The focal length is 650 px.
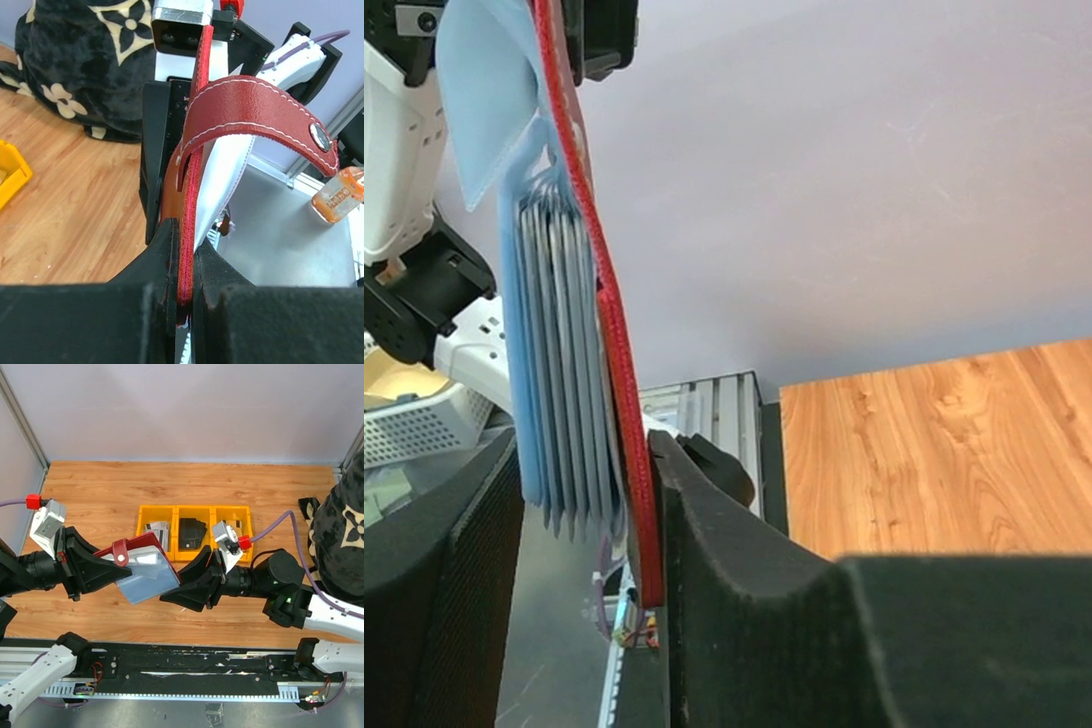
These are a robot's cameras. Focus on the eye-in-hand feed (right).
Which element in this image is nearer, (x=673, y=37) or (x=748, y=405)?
(x=673, y=37)

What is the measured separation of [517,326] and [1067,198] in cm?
69.4

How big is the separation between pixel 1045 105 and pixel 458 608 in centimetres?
69.4

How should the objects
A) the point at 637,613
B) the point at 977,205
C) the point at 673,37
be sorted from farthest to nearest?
1. the point at 977,205
2. the point at 673,37
3. the point at 637,613

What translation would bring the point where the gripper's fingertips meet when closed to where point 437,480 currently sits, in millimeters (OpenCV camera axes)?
(-327, 126, 614)

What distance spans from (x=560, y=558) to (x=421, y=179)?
386 mm

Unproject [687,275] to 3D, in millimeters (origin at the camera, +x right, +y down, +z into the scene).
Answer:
(-48, -99, 734)

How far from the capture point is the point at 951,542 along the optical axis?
0.560 m

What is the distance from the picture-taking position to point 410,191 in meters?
0.396

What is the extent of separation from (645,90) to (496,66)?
1.799 feet

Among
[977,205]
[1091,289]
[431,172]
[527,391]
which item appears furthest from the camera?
[1091,289]

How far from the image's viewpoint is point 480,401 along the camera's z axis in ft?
2.578

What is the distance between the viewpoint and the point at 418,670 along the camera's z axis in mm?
63

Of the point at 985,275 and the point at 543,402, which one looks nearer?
the point at 543,402

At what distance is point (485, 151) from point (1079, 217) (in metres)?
0.700

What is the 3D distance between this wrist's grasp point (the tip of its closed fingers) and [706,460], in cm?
33.3

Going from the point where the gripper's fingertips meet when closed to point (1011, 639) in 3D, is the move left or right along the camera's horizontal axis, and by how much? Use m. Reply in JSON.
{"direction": "right", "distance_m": 0.046}

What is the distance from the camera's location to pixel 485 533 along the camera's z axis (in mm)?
95

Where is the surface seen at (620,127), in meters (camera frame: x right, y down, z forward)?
(-0.110, -0.236, 0.642)

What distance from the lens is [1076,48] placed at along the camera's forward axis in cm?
61.4

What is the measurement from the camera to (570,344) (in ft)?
0.372

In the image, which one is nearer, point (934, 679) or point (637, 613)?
point (934, 679)

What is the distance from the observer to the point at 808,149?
65.8cm

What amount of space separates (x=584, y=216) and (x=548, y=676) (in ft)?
1.675

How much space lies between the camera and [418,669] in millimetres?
63

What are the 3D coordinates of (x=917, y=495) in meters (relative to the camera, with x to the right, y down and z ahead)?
(0.160, 0.114, 0.605)

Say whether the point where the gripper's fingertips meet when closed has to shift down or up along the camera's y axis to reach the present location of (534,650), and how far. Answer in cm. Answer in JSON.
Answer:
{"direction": "down", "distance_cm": 22.8}
